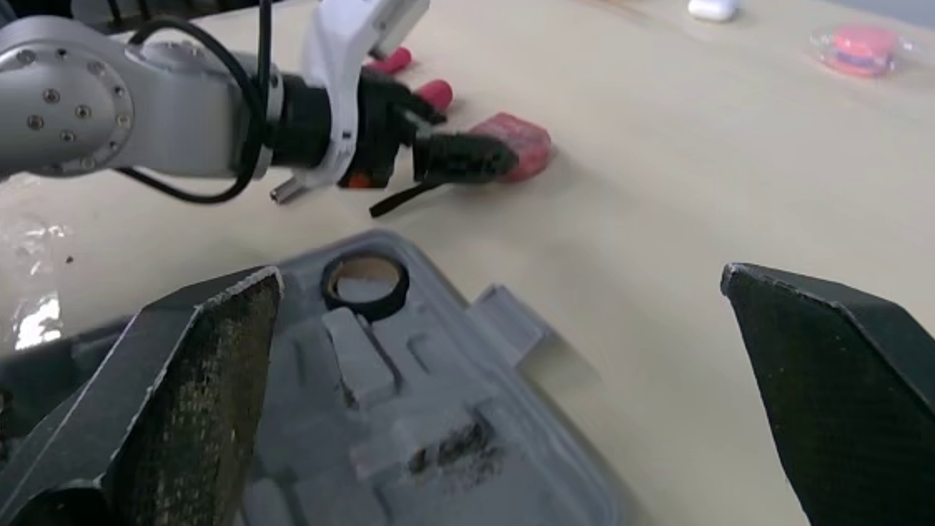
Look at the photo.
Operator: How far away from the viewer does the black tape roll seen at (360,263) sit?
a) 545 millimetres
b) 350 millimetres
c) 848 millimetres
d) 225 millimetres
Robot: b)
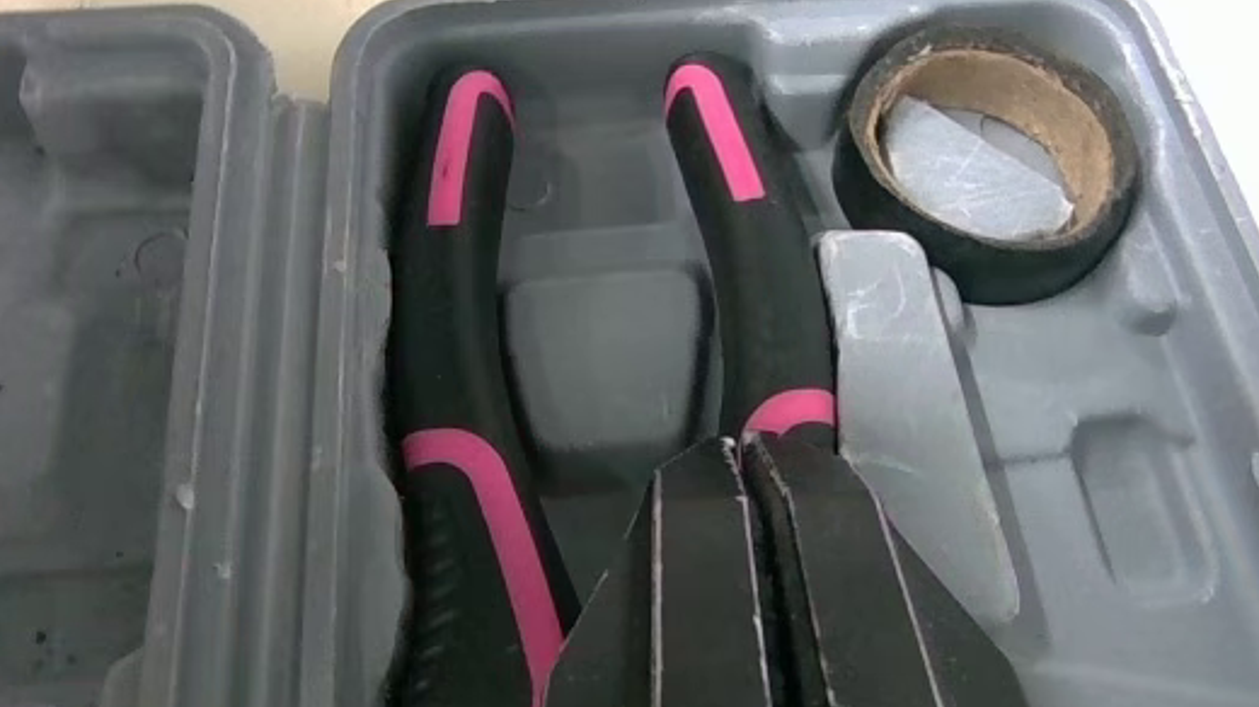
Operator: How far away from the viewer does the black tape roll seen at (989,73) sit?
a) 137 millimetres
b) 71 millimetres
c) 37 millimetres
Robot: a)
